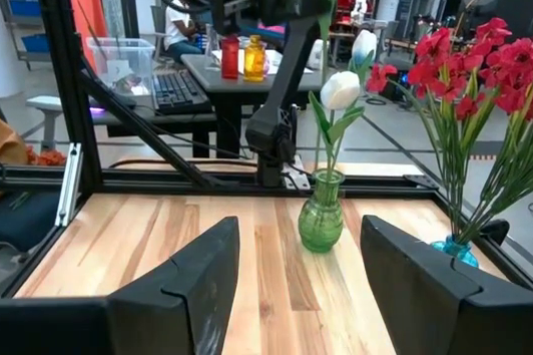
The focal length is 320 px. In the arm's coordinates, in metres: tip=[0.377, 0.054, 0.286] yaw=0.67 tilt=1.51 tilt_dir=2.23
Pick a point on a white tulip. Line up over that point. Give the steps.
White tulip: at (340, 89)
Where the gripper would land: below the picture
Offset right in the picture ≈ 0.062 m
Offset up in the picture ≈ 0.252 m
Picture right, in the arm's axes = (cos(yaw), sin(yaw)) = (cos(0.67), sin(0.67)) = (0.784, 0.621)
Picture up, in the arm's axes = (-sin(yaw), cos(yaw)) = (-0.621, 0.784)
Move = offset right × picture right + offset up × picture up = 0.062 × (0.784, 0.621) + 0.252 × (-0.621, 0.784) = (-0.108, 0.236) m
New position = tip + move = (0.377, 0.054) + (-0.108, 0.236) = (0.269, 0.290) m
Distance to move = √((-0.108)² + 0.236²) = 0.260 m
Lined up to begin with (within 0.02 m)? 0.260 ≥ 0.02, so no
